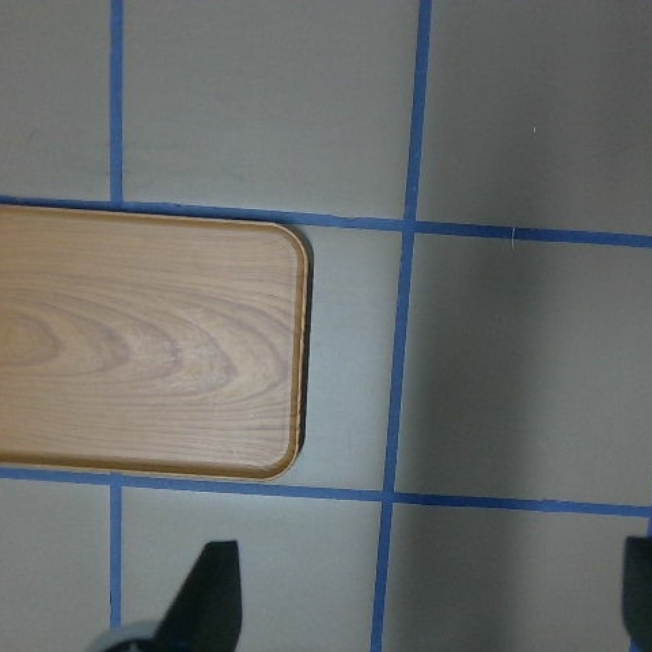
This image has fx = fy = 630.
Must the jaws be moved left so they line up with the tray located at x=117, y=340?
Yep.

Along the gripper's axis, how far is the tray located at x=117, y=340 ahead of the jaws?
~0.377 meters.

